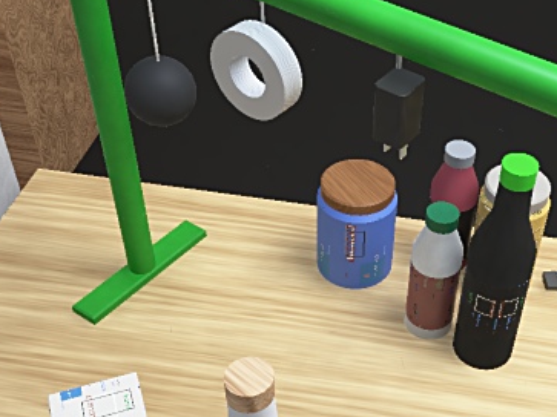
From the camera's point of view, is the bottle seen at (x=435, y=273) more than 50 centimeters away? Yes.
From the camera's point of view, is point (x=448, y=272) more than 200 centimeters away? No.
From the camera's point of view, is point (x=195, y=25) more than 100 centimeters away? Yes.
